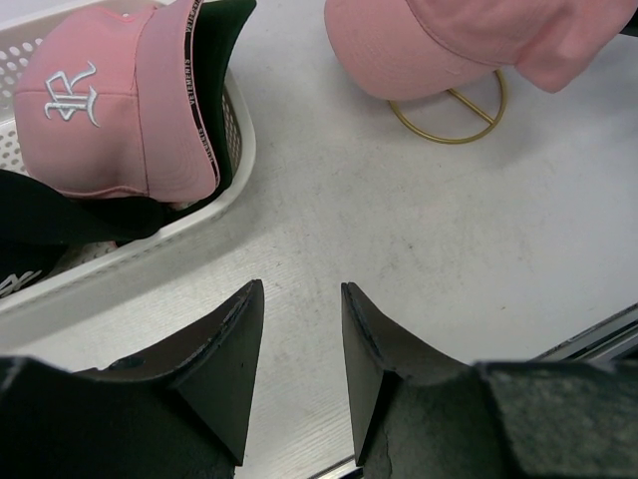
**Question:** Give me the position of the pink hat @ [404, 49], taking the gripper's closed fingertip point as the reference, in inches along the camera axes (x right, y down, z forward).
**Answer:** 3.2, -7.2, 7.3

